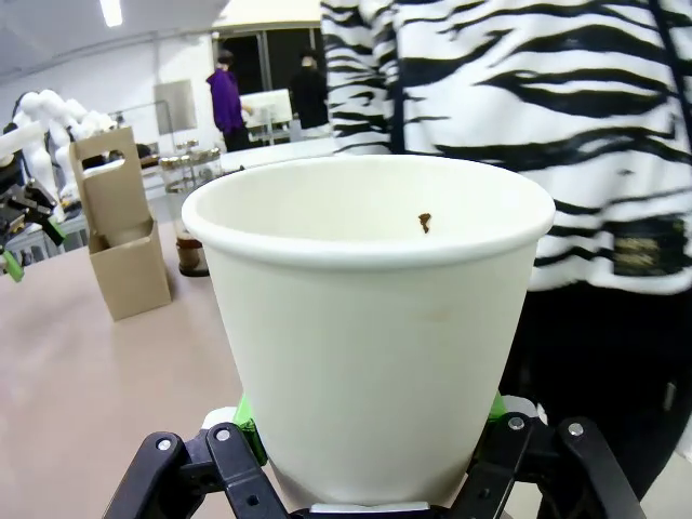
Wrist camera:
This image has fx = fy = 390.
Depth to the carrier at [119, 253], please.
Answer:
Looking through the camera, the carrier at [119, 253] is about 40.7 centimeters away.
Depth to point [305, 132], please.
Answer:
Looking through the camera, point [305, 132] is about 426.6 centimeters away.
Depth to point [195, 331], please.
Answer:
Looking through the camera, point [195, 331] is about 39.6 centimeters away.
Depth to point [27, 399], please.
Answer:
Looking through the camera, point [27, 399] is about 29.0 centimeters away.
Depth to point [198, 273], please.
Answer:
Looking through the camera, point [198, 273] is about 52.3 centimeters away.
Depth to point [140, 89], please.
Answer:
Looking through the camera, point [140, 89] is about 497.8 centimeters away.
